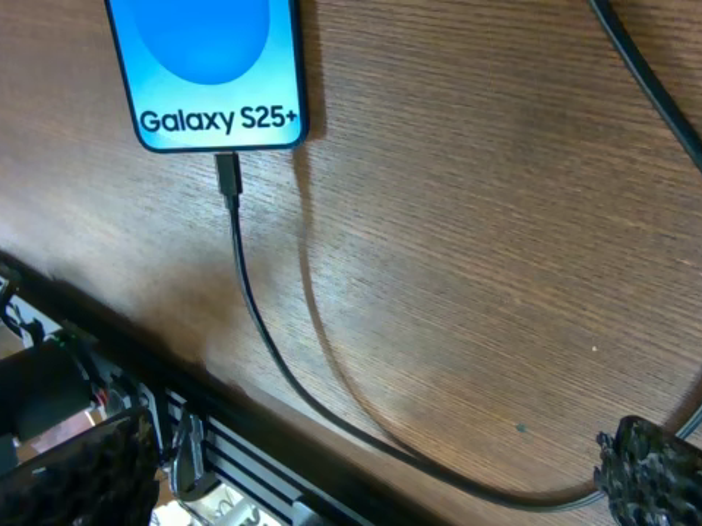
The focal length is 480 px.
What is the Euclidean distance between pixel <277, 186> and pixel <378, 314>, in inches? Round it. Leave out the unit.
3
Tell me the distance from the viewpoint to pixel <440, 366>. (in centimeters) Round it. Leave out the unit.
21
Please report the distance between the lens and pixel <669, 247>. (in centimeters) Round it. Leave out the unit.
14
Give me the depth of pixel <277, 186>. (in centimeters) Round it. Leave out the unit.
24
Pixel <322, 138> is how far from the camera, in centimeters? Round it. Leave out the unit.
21
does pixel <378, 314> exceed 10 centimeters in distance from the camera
Yes
